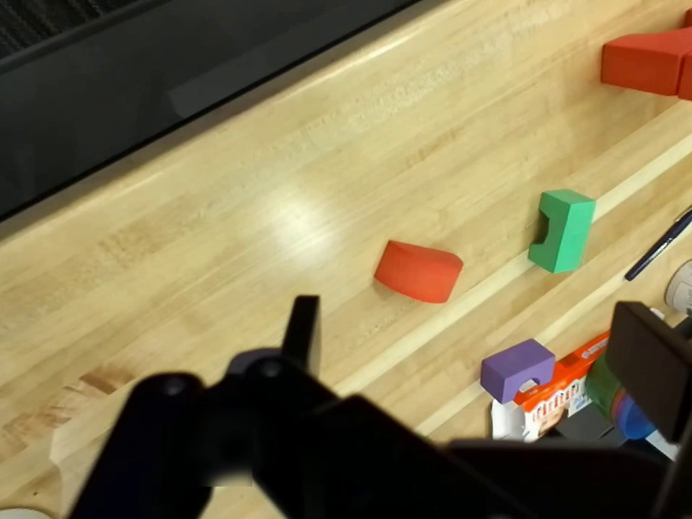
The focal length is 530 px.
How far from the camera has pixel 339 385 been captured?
49.8 centimetres

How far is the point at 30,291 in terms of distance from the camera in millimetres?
338

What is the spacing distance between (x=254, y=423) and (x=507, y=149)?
416mm

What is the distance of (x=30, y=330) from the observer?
1.143ft

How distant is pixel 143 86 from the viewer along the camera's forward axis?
1.219 metres

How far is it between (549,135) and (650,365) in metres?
0.397

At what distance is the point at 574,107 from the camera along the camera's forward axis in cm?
48.5

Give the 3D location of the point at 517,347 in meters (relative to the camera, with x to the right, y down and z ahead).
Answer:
(0.200, 0.102, 0.606)

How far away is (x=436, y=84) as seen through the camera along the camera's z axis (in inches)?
15.93

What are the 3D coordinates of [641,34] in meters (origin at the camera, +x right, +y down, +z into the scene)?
(0.266, -0.202, 0.463)

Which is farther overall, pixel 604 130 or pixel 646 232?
pixel 646 232

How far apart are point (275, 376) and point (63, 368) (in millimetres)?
317

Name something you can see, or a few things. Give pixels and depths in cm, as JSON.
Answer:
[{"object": "purple block", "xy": [512, 367], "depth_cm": 57.5}, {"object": "red half-round", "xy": [419, 272], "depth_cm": 43.4}, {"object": "orange box", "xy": [567, 367], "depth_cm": 65.4}, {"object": "table", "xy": [254, 215], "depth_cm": 38.2}, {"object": "green arch", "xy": [570, 231], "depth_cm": 50.1}, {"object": "pen", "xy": [666, 242], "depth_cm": 65.8}]

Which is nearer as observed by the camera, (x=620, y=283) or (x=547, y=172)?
(x=547, y=172)

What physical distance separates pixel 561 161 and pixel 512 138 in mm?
77

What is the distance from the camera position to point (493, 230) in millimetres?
507

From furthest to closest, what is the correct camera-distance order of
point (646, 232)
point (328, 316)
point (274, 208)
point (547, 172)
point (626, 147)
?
1. point (646, 232)
2. point (626, 147)
3. point (547, 172)
4. point (328, 316)
5. point (274, 208)

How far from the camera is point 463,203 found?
18.59 inches
